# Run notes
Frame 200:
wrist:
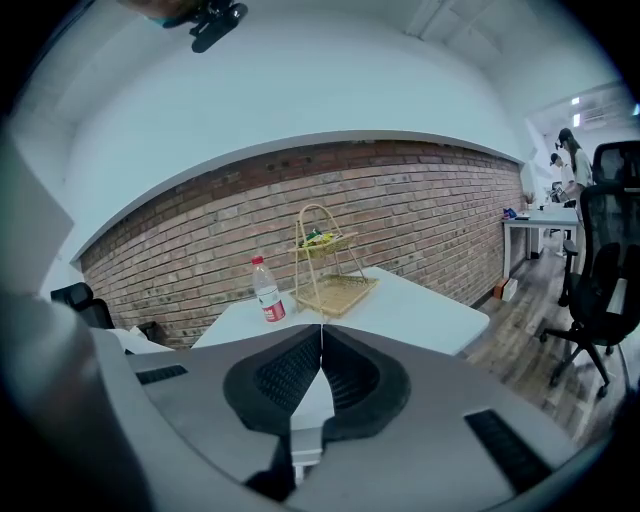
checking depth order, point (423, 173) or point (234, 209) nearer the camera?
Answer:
Point (234, 209)
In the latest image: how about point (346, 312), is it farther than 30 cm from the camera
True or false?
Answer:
True
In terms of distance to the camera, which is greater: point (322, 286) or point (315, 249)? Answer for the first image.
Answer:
Point (322, 286)
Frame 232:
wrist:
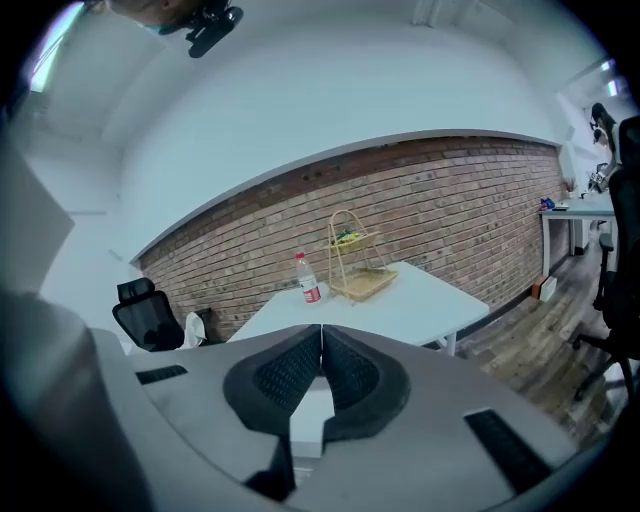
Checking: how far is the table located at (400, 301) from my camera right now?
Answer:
44.0 cm
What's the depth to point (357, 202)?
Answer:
82.1 cm
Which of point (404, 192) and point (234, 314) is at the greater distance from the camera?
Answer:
Point (234, 314)
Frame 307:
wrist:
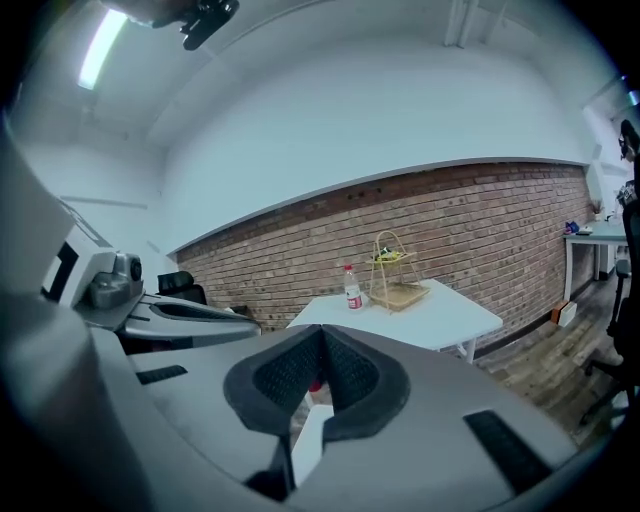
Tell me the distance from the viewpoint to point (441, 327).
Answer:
37.9 cm
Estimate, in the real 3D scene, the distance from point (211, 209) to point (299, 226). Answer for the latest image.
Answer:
85.7 cm
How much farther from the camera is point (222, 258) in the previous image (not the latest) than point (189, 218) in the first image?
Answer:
33.8 cm
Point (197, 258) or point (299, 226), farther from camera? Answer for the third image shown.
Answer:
Point (197, 258)
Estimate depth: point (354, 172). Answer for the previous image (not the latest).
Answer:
79.9 cm
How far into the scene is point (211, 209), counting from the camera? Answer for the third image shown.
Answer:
115.9 cm
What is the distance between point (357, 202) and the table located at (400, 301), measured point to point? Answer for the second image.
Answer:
58.4 cm
